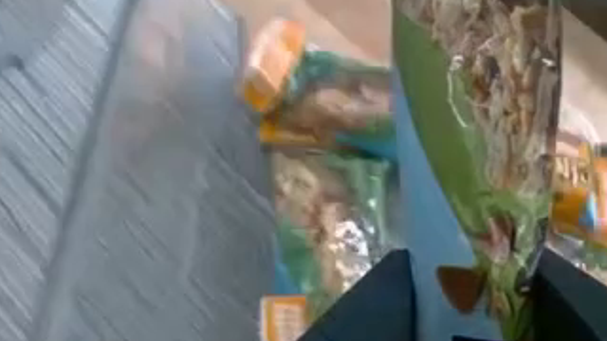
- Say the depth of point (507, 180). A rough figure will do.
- I'd estimate 3 inches.
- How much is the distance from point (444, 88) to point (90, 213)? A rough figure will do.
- Around 6 inches.
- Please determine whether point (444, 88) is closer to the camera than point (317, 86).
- Yes.
